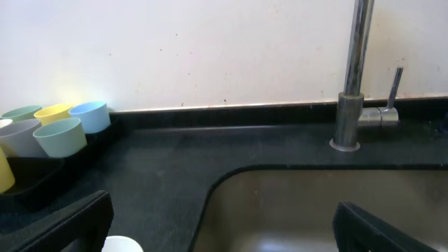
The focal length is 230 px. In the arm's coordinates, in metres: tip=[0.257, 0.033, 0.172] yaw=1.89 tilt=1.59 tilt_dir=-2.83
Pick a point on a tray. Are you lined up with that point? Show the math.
Tray: pixel (42, 183)
Going straight down, the gripper lands: below the picture
Error right in the picture ≈ -0.299 m
Error up in the picture ≈ 0.195 m
Picture right, in the arm's axes = (cos(yaw), sin(yaw)) = (cos(1.89), sin(1.89)) = (-0.314, 0.949)
Picture up, in the arm's axes = (-sin(yaw), cos(yaw)) = (-0.949, -0.314)
Move = error right * picture right + error up * picture up = -0.299 * (-0.314, 0.949) + 0.195 * (-0.949, -0.314) = (-0.091, -0.345) m
Goal = tip + move = (0.257, 0.033) + (-0.091, -0.345) = (0.166, -0.312) m
Length of the move = sqrt((-0.091)^2 + (-0.345)^2) = 0.357 m
Lined up (within 0.02 m)? 0.357 >= 0.02, so no
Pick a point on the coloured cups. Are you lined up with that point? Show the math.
Coloured cups: pixel (62, 136)
Going straight down, the gripper lands: below the picture
Error right in the picture ≈ -0.295 m
Error up in the picture ≈ 0.267 m
Picture right, in the arm's axes = (cos(yaw), sin(yaw)) = (cos(1.89), sin(1.89)) = (-0.314, 0.949)
Picture up, in the arm's axes = (-sin(yaw), cos(yaw)) = (-0.949, -0.314)
Move = error right * picture right + error up * picture up = -0.295 * (-0.314, 0.949) + 0.267 * (-0.949, -0.314) = (-0.161, -0.364) m
Goal = tip + move = (0.257, 0.033) + (-0.161, -0.364) = (0.096, -0.331) m
Length of the move = sqrt((-0.161)^2 + (-0.364)^2) = 0.398 m
Lined up (within 0.02 m)? 0.398 >= 0.02, so no
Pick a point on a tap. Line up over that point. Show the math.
Tap: pixel (357, 77)
Going straight down, the gripper lands: below the picture
Error right in the picture ≈ 0.198 m
Error up in the picture ≈ 0.281 m
Picture right, in the arm's axes = (cos(yaw), sin(yaw)) = (cos(1.89), sin(1.89)) = (-0.314, 0.949)
Picture up, in the arm's axes = (-sin(yaw), cos(yaw)) = (-0.949, -0.314)
Move = error right * picture right + error up * picture up = 0.198 * (-0.314, 0.949) + 0.281 * (-0.949, -0.314) = (-0.329, 0.100) m
Goal = tip + move = (0.257, 0.033) + (-0.329, 0.100) = (-0.072, 0.133) m
Length of the move = sqrt((-0.329)^2 + 0.100^2) = 0.344 m
Lined up already (within 0.02 m)? 0.344 >= 0.02, so no
